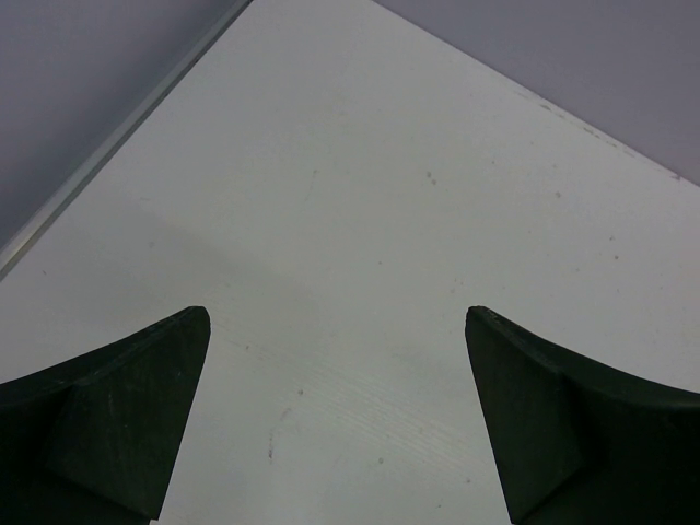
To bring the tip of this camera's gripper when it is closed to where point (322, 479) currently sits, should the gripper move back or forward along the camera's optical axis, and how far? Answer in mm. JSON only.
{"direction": "forward", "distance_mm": 205}

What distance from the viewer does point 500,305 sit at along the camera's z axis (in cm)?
46.4

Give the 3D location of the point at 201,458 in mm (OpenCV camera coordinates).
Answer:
(-120, 151, 337)

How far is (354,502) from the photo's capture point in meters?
0.354

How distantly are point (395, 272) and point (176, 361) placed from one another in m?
0.336

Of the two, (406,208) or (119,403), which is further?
(406,208)

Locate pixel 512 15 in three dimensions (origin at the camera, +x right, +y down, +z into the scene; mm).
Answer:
(207, -328, 549)

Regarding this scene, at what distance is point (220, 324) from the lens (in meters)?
0.380

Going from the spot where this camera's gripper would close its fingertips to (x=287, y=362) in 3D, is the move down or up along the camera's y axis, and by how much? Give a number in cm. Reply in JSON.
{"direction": "down", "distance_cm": 6.8}

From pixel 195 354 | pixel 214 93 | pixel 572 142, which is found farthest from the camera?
pixel 572 142

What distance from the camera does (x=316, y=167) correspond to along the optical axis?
46.9 centimetres

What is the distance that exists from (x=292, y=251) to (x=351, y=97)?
22.2 cm

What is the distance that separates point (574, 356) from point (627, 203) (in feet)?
1.948

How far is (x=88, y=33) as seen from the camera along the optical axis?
0.368m

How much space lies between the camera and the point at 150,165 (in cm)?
42.0

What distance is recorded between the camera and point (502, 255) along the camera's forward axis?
491mm

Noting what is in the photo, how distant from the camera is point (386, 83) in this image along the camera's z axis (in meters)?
0.545

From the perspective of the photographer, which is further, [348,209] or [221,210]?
[348,209]

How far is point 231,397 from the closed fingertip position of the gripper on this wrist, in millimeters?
249

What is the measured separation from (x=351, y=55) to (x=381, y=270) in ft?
0.982

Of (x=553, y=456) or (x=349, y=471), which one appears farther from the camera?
(x=349, y=471)

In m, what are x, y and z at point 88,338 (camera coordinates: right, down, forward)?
(-0.218, 0.058, 0.348)

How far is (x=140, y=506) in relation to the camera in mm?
103

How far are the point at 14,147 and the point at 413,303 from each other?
1.241 feet

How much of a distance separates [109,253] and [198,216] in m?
0.084

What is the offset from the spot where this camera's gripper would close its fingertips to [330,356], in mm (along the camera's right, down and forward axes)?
(-14, 64, 245)

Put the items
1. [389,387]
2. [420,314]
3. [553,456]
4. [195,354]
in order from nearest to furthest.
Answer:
[553,456]
[195,354]
[389,387]
[420,314]
